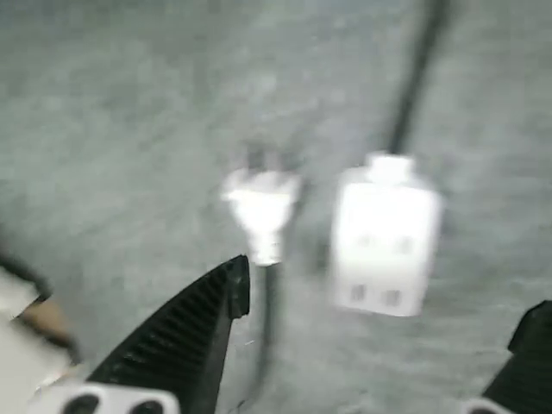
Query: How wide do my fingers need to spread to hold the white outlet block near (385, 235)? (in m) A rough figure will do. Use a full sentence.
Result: In reality, the white outlet block near (385, 235) is 0.04 metres wide.
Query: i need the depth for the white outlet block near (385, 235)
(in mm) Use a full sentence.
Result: In camera coordinates, the white outlet block near (385, 235) has a depth of 144 millimetres.
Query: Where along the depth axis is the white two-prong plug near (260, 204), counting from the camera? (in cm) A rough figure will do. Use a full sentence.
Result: The range from the camera to the white two-prong plug near (260, 204) is 15 centimetres.
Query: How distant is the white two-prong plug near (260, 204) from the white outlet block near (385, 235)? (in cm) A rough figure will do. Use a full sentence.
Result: The distance from the white outlet block near (385, 235) to the white two-prong plug near (260, 204) is 5 centimetres.
